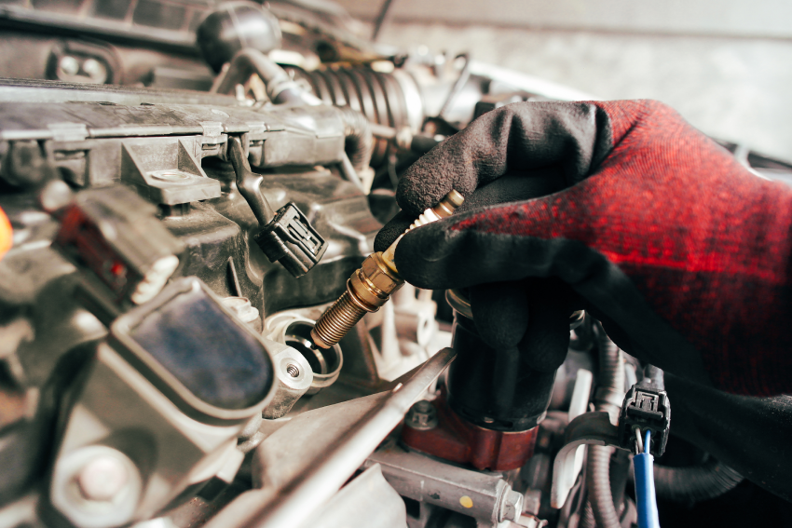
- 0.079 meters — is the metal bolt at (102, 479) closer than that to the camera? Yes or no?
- No.
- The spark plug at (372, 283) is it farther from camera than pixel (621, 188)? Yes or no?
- Yes.
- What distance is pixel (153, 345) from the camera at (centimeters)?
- Roughly 14.8 centimeters.
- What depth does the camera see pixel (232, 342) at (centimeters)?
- Roughly 15.8 centimeters.
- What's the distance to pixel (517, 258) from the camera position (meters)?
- Roughly 0.181 meters.
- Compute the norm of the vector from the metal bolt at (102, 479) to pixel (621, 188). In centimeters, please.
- Roughly 17.2 centimeters.
